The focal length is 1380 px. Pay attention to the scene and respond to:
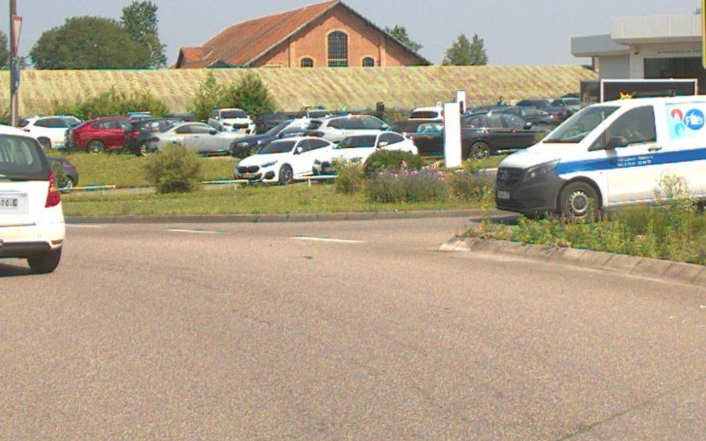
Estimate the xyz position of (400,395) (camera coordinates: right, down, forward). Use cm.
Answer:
(27, 94, 790)

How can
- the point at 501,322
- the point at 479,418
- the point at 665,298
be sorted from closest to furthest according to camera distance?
the point at 479,418 → the point at 501,322 → the point at 665,298

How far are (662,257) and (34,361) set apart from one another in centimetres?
761

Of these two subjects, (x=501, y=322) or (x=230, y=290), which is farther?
(x=230, y=290)

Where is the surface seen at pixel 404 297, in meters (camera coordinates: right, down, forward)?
(0.46, 0.65, 12.23)

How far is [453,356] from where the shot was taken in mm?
9347

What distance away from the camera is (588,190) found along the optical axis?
2129 centimetres

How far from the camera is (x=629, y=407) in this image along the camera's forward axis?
7547 millimetres

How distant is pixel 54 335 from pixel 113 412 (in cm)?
273

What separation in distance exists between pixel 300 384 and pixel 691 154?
14.8 metres

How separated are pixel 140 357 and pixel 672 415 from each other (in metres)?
3.56

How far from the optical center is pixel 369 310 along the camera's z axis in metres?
11.4

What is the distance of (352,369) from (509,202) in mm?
13604

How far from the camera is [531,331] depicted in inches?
402

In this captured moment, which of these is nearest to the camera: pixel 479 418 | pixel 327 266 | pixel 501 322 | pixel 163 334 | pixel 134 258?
pixel 479 418

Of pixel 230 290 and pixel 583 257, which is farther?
pixel 583 257

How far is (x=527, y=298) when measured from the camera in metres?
12.1

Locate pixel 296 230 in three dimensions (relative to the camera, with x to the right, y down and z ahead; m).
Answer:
(-0.83, 0.14, 20.61)

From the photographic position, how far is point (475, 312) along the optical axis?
1128 cm

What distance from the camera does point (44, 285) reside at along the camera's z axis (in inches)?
529

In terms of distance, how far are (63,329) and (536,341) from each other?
3489 millimetres

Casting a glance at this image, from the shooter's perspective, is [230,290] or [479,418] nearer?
[479,418]

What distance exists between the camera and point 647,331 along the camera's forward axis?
10.2m
